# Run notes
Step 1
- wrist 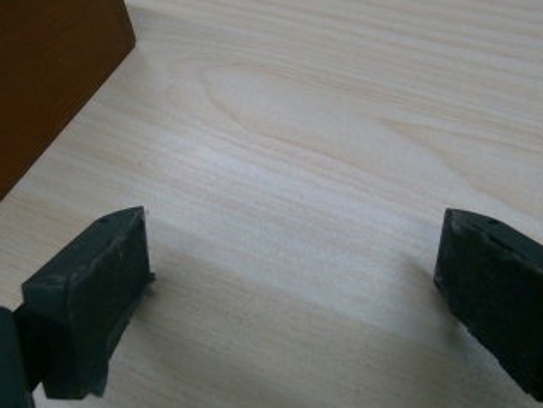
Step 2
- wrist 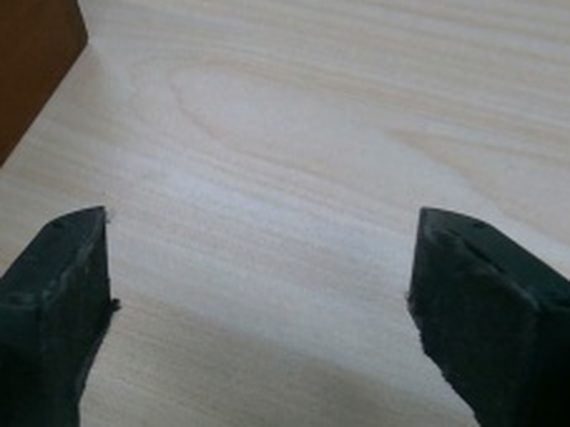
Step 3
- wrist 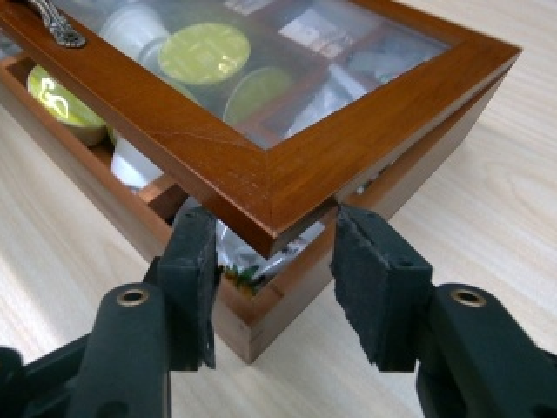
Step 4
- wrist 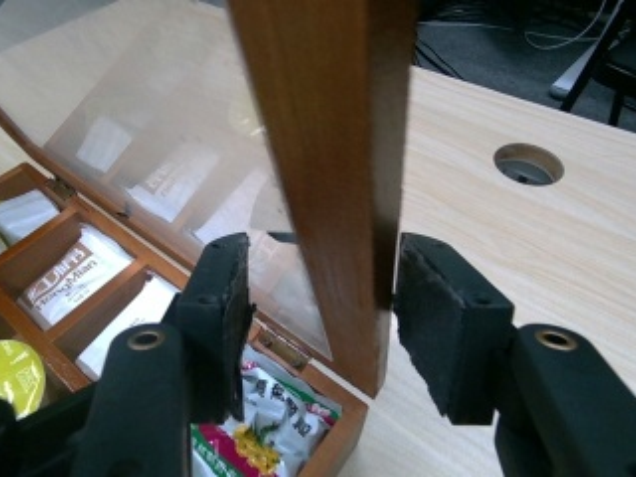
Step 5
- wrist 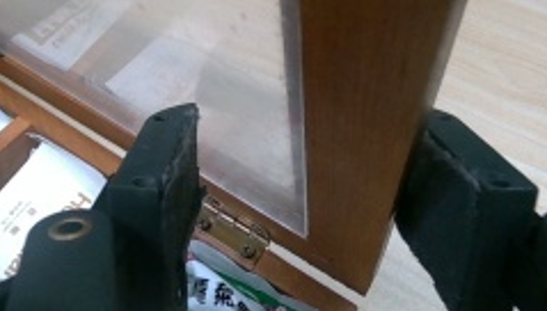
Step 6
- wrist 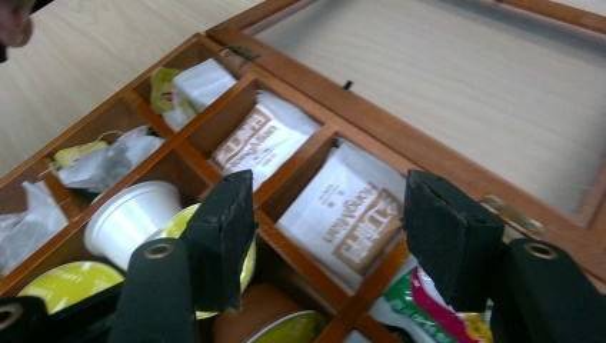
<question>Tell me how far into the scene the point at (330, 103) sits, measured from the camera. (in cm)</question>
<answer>roughly 17 cm</answer>
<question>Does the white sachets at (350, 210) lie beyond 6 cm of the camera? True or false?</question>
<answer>true</answer>
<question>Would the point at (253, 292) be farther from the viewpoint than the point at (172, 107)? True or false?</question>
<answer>false</answer>
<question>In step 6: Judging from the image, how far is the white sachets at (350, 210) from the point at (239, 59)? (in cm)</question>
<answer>roughly 12 cm</answer>
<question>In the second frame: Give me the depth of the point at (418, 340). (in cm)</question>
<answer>roughly 13 cm</answer>
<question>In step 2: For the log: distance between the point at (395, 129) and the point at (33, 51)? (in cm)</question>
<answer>roughly 11 cm</answer>
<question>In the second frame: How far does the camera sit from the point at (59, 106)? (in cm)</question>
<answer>roughly 16 cm</answer>
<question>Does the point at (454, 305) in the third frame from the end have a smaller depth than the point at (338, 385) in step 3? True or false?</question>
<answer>true</answer>
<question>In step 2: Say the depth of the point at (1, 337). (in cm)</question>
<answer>roughly 6 cm</answer>
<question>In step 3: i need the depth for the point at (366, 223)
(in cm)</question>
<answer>roughly 9 cm</answer>
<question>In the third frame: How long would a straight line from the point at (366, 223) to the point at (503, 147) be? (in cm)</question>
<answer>roughly 20 cm</answer>
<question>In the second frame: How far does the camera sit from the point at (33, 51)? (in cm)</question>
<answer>roughly 15 cm</answer>
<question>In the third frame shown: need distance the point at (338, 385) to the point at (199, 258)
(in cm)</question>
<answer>roughly 11 cm</answer>
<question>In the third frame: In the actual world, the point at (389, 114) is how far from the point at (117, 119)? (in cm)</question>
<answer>roughly 9 cm</answer>
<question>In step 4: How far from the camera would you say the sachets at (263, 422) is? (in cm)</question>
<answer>roughly 17 cm</answer>
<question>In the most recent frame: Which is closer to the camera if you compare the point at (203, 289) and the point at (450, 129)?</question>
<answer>the point at (203, 289)</answer>
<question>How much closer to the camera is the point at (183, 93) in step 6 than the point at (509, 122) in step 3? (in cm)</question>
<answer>7 cm</answer>
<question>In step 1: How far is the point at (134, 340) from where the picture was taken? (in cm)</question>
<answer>roughly 9 cm</answer>
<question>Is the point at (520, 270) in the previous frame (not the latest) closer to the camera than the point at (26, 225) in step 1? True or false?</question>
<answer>true</answer>
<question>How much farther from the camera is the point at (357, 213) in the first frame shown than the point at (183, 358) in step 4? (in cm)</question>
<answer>5 cm</answer>
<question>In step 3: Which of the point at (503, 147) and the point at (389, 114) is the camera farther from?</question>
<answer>the point at (503, 147)</answer>
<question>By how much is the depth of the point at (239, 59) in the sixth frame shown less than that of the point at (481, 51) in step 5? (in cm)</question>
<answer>6 cm</answer>
